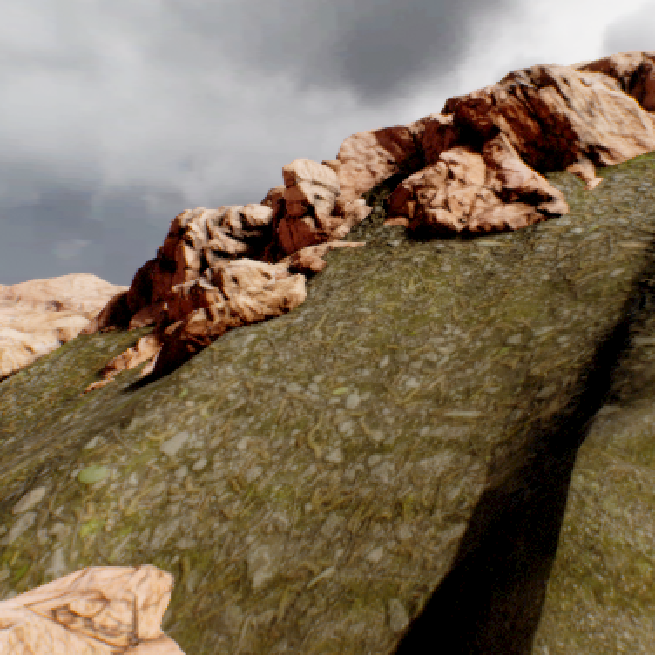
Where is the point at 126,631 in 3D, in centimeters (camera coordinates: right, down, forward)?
(-617, 938, 2034)

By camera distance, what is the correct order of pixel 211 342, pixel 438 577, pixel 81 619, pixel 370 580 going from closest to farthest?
1. pixel 438 577
2. pixel 370 580
3. pixel 81 619
4. pixel 211 342

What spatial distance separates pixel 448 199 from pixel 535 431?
2746cm

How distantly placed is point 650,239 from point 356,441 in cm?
2024

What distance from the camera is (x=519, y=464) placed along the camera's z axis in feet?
60.2

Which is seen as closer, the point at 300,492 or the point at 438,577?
the point at 438,577

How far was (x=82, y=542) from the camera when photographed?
25.5 metres

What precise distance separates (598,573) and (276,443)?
742 inches

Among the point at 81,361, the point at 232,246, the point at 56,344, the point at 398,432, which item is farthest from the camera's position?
the point at 56,344

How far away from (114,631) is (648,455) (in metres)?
17.1

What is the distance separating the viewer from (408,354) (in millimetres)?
30535

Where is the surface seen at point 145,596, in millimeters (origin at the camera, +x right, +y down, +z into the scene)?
(-6043, 8979, 21762)

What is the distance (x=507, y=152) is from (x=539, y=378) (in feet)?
95.5

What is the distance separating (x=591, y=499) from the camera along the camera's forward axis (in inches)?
455

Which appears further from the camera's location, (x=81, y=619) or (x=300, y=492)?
(x=300, y=492)

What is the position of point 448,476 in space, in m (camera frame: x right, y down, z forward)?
(4.49, 5.28, 20.91)

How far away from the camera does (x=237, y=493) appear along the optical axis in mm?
25664

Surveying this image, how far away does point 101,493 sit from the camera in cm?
2749

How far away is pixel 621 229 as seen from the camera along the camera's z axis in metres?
33.3

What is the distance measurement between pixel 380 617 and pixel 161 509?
12.6 meters

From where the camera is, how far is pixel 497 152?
150ft

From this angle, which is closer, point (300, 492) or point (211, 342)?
point (300, 492)

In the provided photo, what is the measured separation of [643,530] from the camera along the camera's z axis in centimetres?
1077
